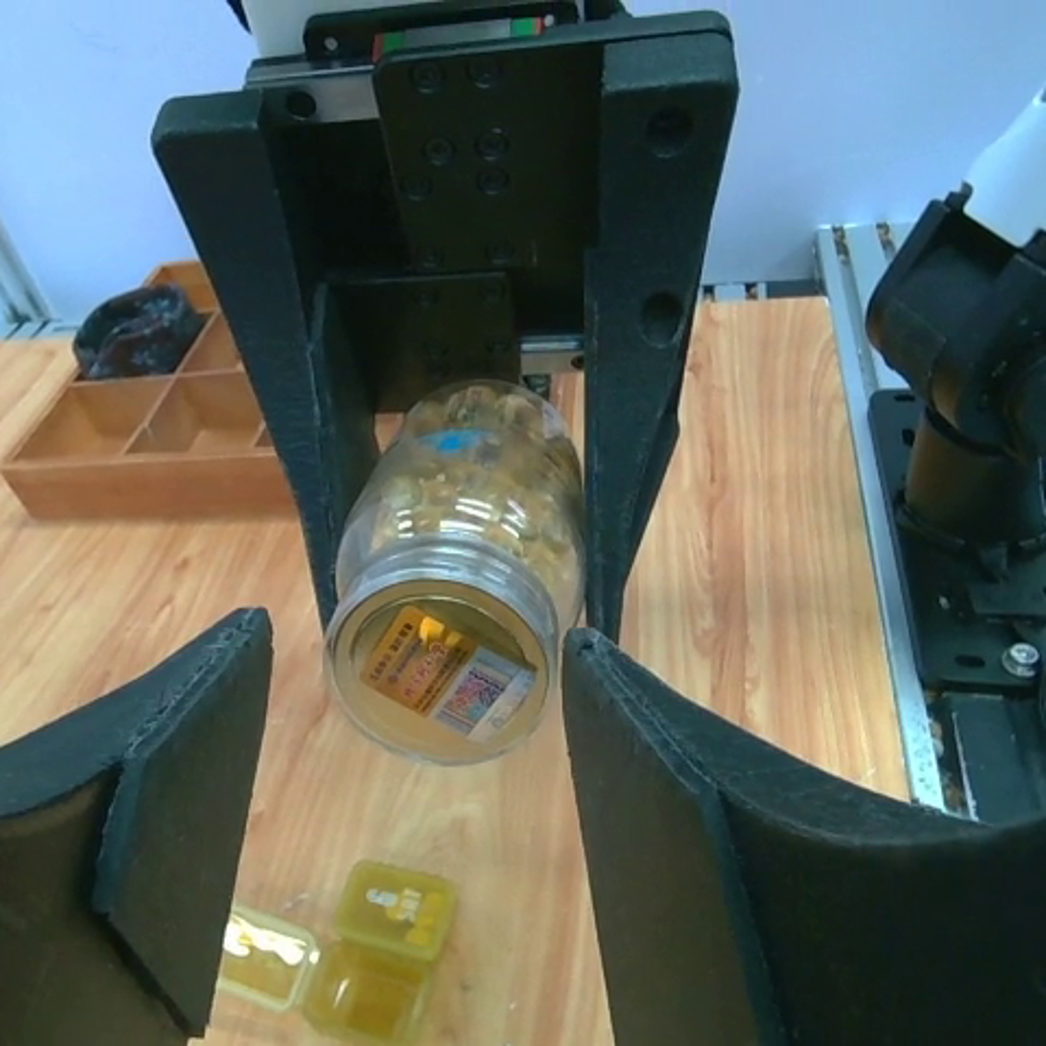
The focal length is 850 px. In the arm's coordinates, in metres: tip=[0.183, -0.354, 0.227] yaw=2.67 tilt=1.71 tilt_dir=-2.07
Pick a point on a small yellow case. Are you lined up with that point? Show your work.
Small yellow case: at (397, 909)
Where the gripper would land if lowered straight down: (414, 636)
Gap right in the picture ≈ -0.050 m
Gap up in the picture ≈ 0.039 m, ignoring height (the point only appears below the landing spot because of the viewpoint)
Picture right, in the arm's axes = (cos(yaw), sin(yaw)) = (cos(2.67), sin(2.67)) = (-0.891, 0.454)
Picture up, in the arm's axes = (-sin(yaw), cos(yaw)) = (-0.454, -0.891)
Move = gap right × picture right + gap up × picture up = -0.050 × (-0.891, 0.454) + 0.039 × (-0.454, -0.891) = (0.027, -0.057) m
New position = tip + move = (0.183, -0.354) + (0.027, -0.057) = (0.210, -0.411) m
Length of the move = √(0.027² + (-0.057)²) = 0.063 m
Lined up (within 0.02 m)? 0.063 ≥ 0.02, so no
